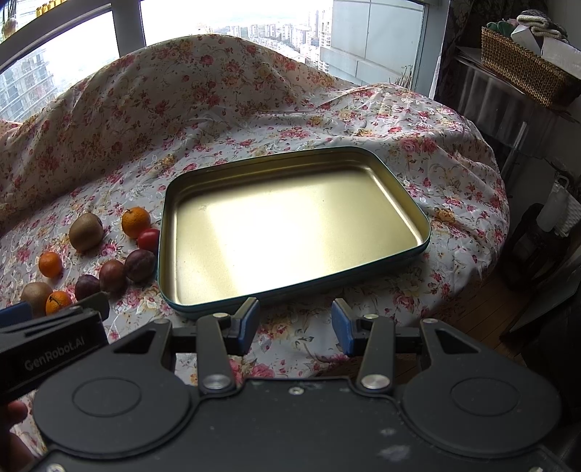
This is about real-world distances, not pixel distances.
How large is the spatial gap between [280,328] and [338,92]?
1.841ft

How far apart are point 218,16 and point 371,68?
891 mm

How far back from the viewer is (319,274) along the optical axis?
28.6 cm

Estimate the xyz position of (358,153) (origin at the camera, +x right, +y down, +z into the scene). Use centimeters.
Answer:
(9.3, -13.2, 39.8)

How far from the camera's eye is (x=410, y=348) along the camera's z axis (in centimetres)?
8.4

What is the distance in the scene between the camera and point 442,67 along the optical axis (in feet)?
1.68

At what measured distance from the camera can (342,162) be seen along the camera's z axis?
0.41m

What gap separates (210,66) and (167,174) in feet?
0.78

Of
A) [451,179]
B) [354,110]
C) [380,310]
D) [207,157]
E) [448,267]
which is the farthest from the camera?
[354,110]

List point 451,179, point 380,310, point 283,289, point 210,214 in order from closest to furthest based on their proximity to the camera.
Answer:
point 283,289 < point 380,310 < point 210,214 < point 451,179

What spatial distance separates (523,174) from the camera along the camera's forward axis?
0.66 m

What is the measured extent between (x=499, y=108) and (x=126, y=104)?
31.40 inches

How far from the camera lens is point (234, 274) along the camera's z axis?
28.6 centimetres

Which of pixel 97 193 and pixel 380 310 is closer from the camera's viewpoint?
pixel 380 310

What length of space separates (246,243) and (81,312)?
0.22m

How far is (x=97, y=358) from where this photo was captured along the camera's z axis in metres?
0.05

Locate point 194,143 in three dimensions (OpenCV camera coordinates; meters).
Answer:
(-0.196, -0.180, 0.465)

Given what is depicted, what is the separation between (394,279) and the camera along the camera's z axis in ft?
0.94

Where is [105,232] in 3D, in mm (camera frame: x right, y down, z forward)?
(-286, -8, 328)

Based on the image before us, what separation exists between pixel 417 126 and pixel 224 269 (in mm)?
411

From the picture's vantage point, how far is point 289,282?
0.920 ft

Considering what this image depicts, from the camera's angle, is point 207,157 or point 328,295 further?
point 207,157

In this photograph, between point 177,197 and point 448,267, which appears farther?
point 177,197
